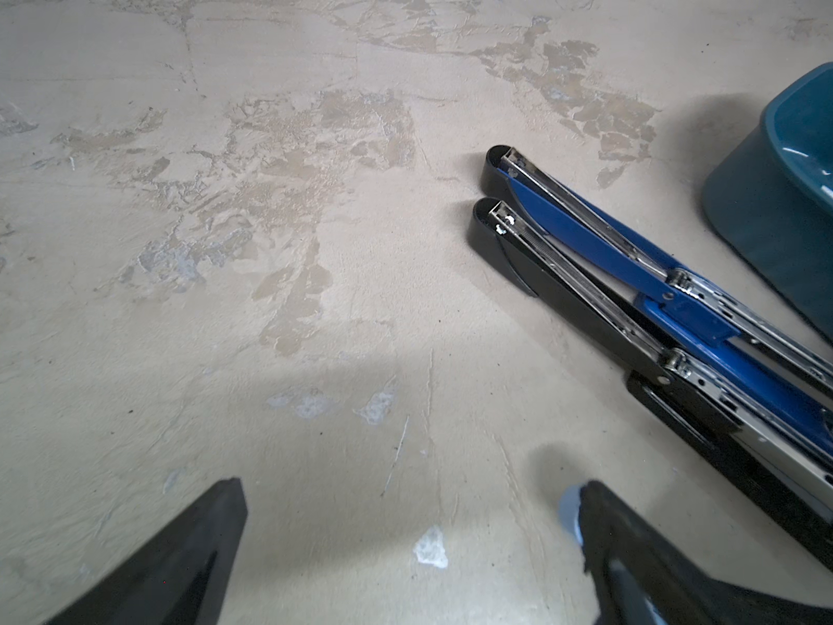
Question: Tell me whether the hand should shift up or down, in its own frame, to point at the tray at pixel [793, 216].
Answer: Up

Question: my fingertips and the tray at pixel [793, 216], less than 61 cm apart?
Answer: Yes

